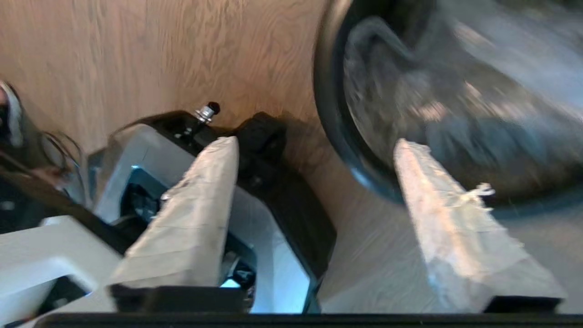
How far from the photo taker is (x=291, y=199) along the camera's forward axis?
456 millimetres

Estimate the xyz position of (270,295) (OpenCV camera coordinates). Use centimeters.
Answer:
(-3.7, 21.4, 49.2)

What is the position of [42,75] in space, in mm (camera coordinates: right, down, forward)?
(-796, -293, 927)

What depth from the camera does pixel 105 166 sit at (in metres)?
0.533

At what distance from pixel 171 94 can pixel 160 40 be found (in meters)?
0.122

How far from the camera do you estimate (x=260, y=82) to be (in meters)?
0.601

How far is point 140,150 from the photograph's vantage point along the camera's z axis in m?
0.471

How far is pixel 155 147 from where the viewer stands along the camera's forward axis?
0.453 meters

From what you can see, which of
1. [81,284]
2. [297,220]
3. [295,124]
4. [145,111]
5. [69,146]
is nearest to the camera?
[81,284]

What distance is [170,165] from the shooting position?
1.500 ft

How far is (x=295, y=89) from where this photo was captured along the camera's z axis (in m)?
0.574

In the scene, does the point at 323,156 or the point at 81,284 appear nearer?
the point at 81,284

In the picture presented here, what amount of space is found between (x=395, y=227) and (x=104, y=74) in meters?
0.838

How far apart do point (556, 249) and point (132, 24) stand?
0.966 meters

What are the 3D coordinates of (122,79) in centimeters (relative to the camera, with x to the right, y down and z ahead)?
(-45.4, -23.2, 77.7)

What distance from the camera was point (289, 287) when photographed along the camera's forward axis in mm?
470

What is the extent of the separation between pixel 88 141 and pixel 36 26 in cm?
35.3

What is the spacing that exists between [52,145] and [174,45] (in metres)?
0.755

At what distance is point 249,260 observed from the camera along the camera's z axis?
0.481 m

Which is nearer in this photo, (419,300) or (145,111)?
(419,300)

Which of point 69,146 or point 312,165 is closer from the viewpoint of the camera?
point 312,165

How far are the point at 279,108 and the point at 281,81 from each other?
0.180 feet

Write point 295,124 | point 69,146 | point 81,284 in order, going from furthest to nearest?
point 69,146
point 295,124
point 81,284
